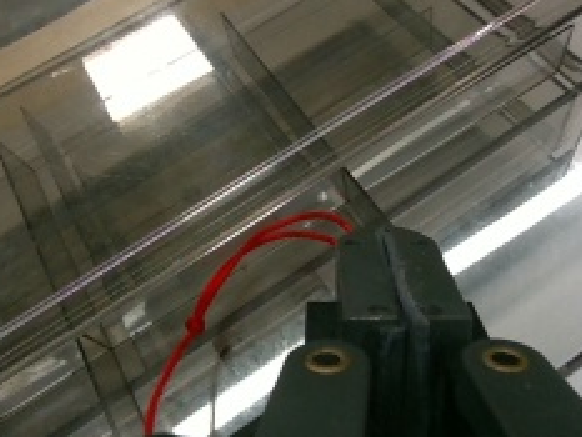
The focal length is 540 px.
(1) Say which is nearer to the lens: point (x=353, y=385) or point (x=395, y=116). Tell me briefly.
Solution: Closer: point (x=353, y=385)
(2) Between point (x=325, y=355) and point (x=353, y=385), what's the distance? Tell me briefly.
Solution: Estimated: 0.8 cm.
(3) Report the depth value at point (x=453, y=73). Tell me briefly.
Solution: It's about 12.0 cm away.
(4) Which object has the greater depth, point (x=460, y=335) or point (x=578, y=238)? Tell me briefly.
Solution: That's point (x=578, y=238).
(5) What is the direct line distance between point (x=578, y=238) and point (x=395, y=116)? Tell me briefly.
Solution: I get 12.4 cm.
(6) How far would I have to move to get from point (x=460, y=335) to point (x=485, y=368) in a straight line? Tell me briefly.
Solution: About 1.1 cm.
(7) From the camera, how far is point (x=325, y=355)? Tell me briefly.
Solution: The depth is 7.4 cm.
